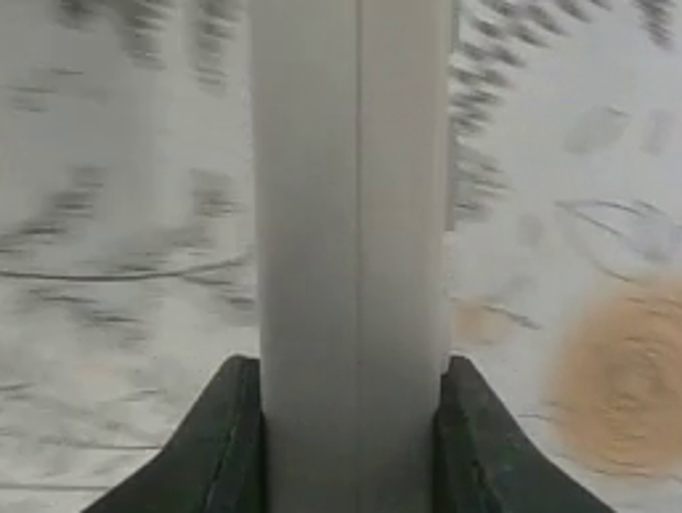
dist the spot at pixel (563,1) to the spot at pixel (463,264) (cm): 5.7
the spot at pixel (370,27) distance to camera (cm): 10.6
the spot at pixel (25,320) depth from viewpoint (cm): 22.6
the spot at pixel (463,264) distance from lens (cm): 23.8
the spot at pixel (563,1) distance to camera (cm): 22.9
